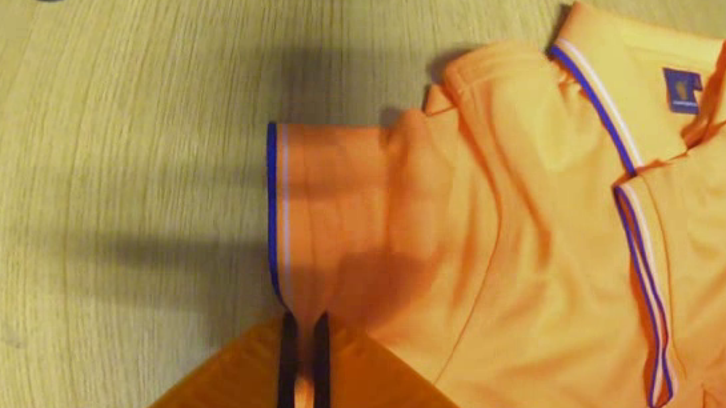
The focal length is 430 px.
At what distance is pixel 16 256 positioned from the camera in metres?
0.162

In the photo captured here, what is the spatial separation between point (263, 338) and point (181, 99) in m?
0.126

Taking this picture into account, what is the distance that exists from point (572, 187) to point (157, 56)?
212 mm

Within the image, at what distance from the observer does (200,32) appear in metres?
0.183

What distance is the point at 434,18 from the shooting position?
19.5cm

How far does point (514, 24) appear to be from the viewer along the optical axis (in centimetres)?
20.0

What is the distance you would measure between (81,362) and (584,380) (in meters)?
0.243

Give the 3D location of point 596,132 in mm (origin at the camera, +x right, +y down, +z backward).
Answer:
(119, -36, -190)

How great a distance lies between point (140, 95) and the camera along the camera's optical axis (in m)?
0.177

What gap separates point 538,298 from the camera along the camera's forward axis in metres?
0.173

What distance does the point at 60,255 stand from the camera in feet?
0.544

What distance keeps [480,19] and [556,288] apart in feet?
0.508

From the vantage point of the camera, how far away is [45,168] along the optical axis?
0.554 ft

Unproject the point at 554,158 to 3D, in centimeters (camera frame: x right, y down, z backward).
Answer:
(8.9, -2.1, -18.2)

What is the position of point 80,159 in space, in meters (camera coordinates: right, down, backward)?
(-0.135, -0.020, -0.172)

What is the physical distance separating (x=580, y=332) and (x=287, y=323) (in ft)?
0.446

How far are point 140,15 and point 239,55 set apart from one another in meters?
0.066

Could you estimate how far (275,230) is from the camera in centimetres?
16.5
